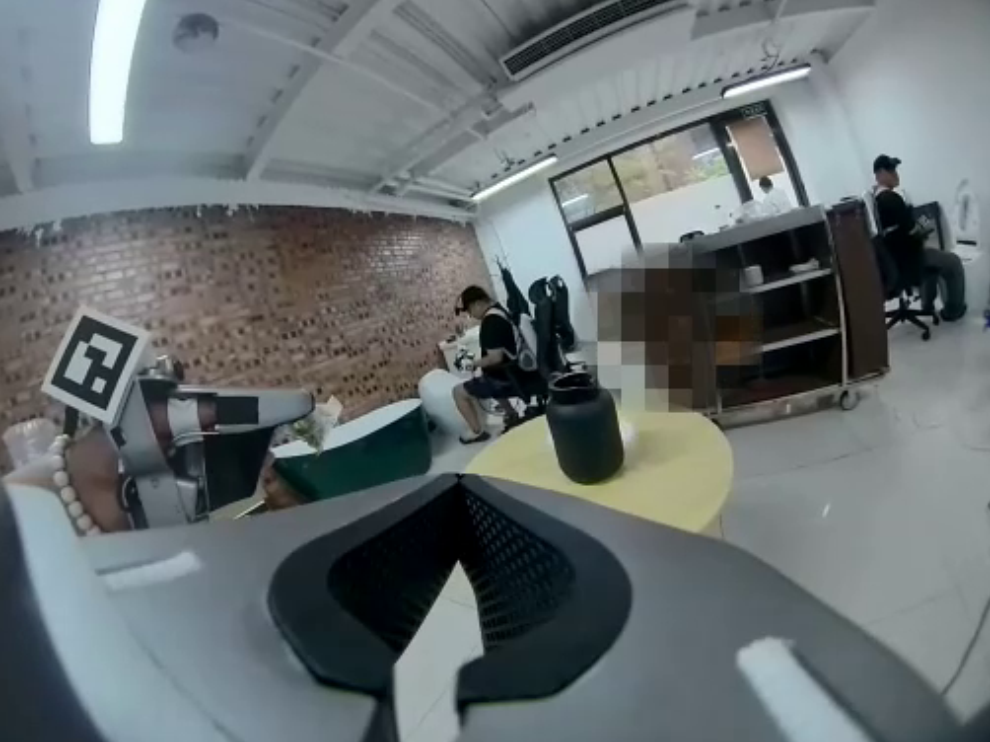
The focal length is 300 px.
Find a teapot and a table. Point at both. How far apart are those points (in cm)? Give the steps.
Teapot: pixel (584, 429), depth ≈ 50.4 cm
Table: pixel (673, 462), depth ≈ 47.8 cm
Gap in the image plane ≈ 19.6 cm
Depth gap = 50.4 − 47.8 = 2.6 cm
Straight-line distance = √(gap in the image plane² + depth gap²) = √(19.6² + 2.6²) = 19.8 cm
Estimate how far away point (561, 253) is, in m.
4.42
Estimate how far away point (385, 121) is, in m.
2.29
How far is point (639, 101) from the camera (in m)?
2.83
